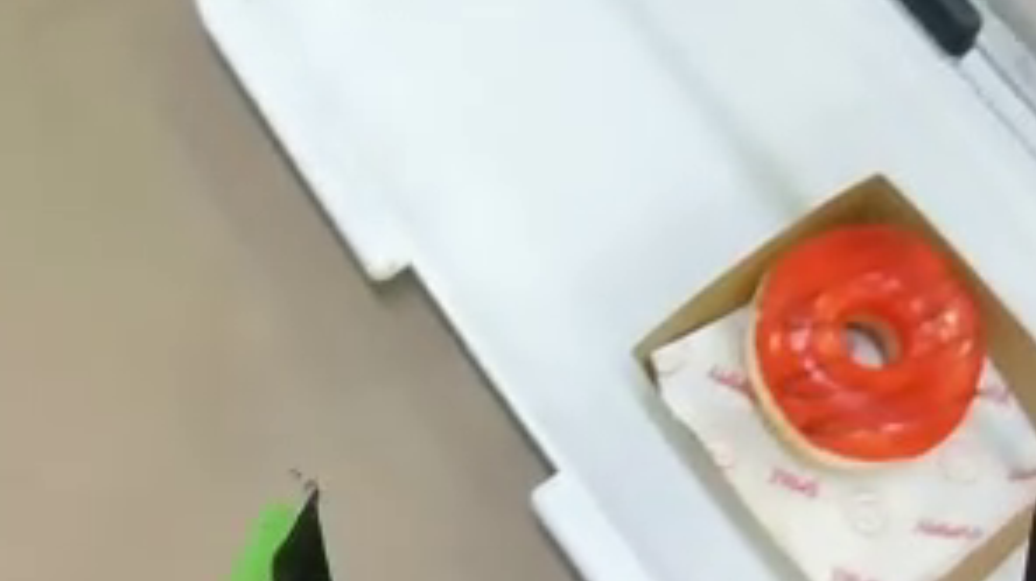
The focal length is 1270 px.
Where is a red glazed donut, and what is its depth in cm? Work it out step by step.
Location: (855, 292)
Edge pixels: (868, 225), (868, 463)
Size in the image = 463 − 225 = 238 px
Actual size ≈ 9.2 cm
Depth = focal length × actual size ÷ size in the image = 1270 × 9.2 ÷ 238 = 49.1 cm
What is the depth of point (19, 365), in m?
0.453
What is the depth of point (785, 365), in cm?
45.9
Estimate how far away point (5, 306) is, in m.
0.462
